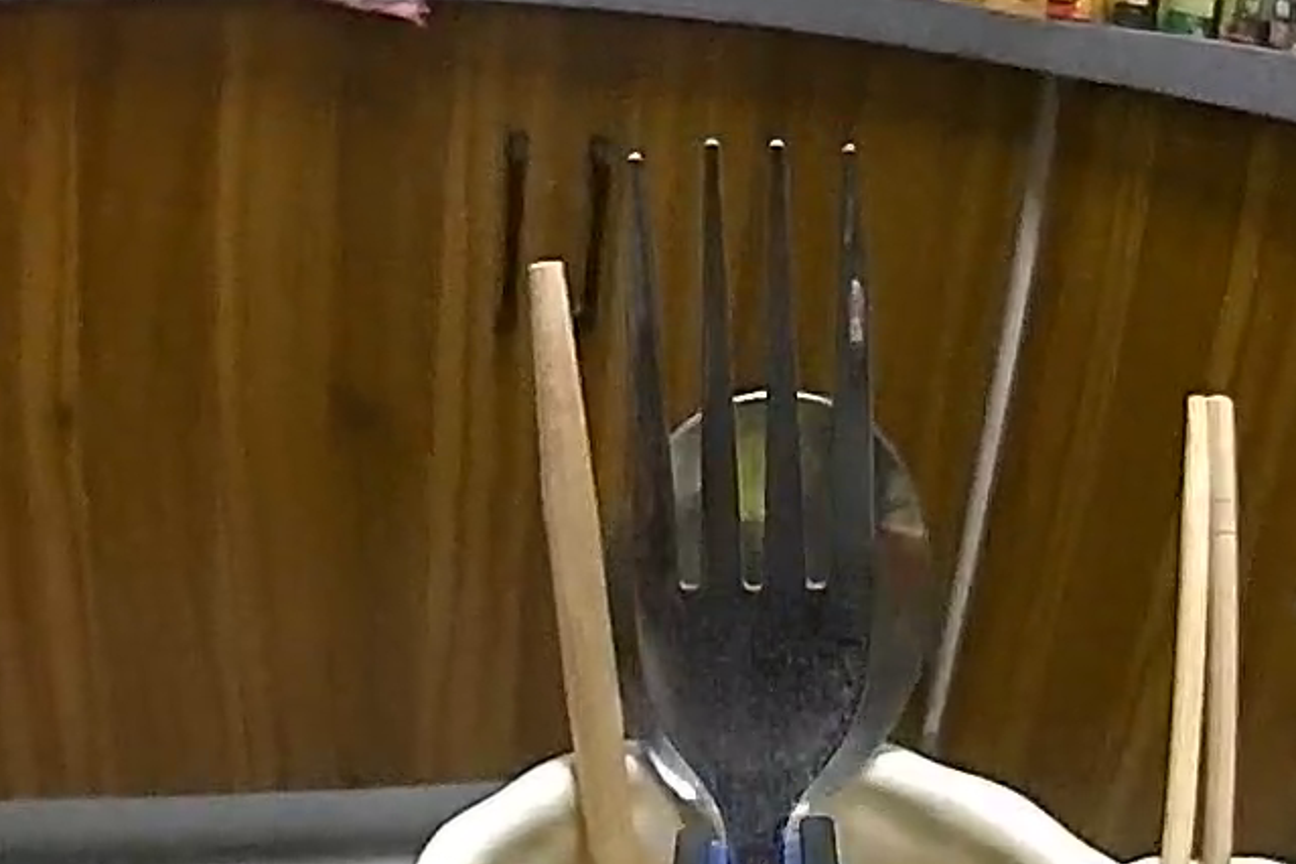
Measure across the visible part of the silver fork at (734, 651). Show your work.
Actual size ≈ 2.7 cm
Opposite edges: (639, 651), (869, 651)
Size in the image = 869 − 639 = 230 px
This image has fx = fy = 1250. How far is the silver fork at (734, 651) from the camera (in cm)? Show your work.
Depth = focal length × actual size / size in the image = 1250 × 2.7 / 230 = 14.7 cm
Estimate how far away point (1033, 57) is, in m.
0.944
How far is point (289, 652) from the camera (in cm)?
97.8
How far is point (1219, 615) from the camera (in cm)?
20.7
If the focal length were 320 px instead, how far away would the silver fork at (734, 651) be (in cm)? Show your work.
Depth = focal length × actual size / size in the image = 320 × 2.7 / 230 = 3.8 cm
